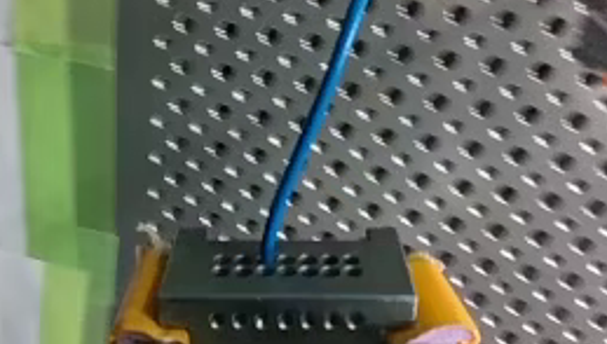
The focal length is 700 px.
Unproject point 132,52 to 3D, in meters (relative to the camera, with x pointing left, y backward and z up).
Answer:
(0.081, -0.333, 0.057)

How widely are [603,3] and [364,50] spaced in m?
0.100

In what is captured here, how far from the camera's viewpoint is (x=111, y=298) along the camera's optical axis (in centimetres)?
39.3

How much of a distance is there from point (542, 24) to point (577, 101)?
0.125 feet

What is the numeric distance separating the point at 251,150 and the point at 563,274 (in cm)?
16.3

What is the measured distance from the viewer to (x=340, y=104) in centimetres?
32.8

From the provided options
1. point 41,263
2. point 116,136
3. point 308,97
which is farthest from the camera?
point 41,263

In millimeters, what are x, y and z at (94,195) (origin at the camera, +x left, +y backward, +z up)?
(110, -368, -12)

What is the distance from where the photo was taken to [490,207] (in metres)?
0.338

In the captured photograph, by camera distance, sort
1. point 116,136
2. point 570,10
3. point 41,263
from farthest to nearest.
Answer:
1. point 41,263
2. point 116,136
3. point 570,10

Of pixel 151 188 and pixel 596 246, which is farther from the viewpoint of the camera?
pixel 151 188

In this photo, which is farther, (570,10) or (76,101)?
(76,101)

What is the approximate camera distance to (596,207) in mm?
333

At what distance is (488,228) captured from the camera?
346 millimetres

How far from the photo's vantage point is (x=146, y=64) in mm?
335

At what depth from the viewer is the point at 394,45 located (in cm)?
31.4

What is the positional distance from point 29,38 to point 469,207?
0.745ft

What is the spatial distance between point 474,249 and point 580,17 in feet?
0.388

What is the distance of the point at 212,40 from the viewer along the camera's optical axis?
32.5 cm

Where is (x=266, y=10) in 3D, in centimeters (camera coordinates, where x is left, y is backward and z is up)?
(1.7, -31.6, 7.3)

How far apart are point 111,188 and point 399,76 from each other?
159 mm

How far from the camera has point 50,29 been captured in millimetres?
334

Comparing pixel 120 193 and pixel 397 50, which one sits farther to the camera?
pixel 120 193
